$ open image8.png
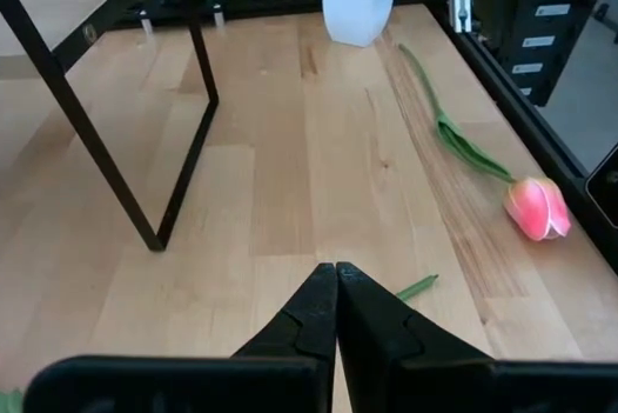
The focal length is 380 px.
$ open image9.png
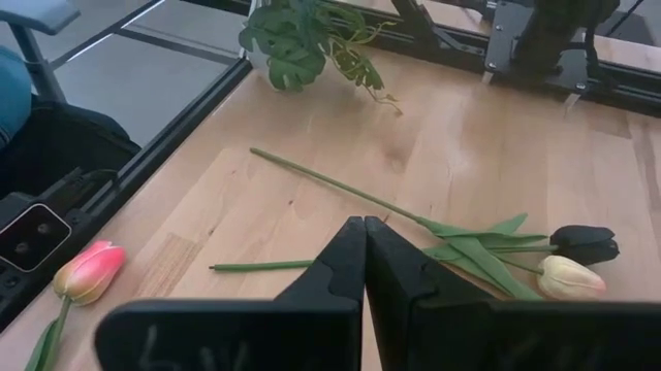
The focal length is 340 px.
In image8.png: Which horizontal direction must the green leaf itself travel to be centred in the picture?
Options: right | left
left
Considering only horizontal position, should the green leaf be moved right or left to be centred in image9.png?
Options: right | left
right
